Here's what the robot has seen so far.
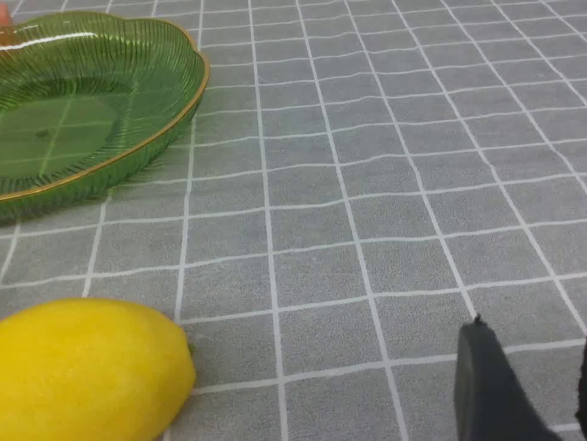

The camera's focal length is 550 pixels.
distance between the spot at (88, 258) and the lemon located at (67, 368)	13.1 centimetres.
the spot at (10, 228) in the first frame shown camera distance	33.7 centimetres.
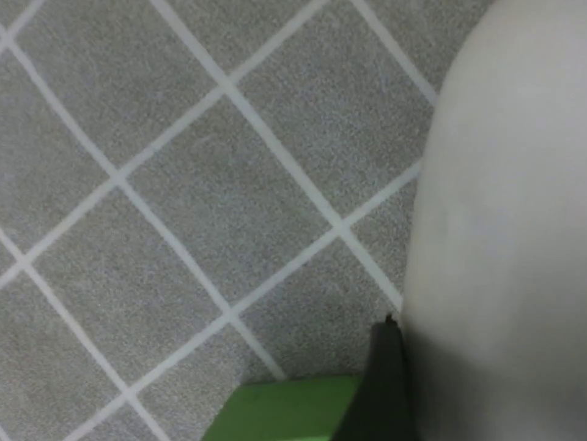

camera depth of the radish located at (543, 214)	8.2 centimetres.
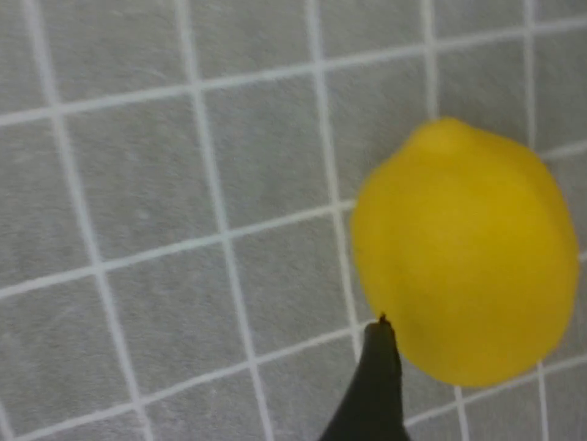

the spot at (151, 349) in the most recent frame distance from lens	18.6 centimetres.
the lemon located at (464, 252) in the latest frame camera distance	14.5 centimetres.
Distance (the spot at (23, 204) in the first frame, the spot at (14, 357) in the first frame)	14.3 centimetres.
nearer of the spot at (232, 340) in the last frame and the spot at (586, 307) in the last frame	The spot at (232, 340) in the last frame.
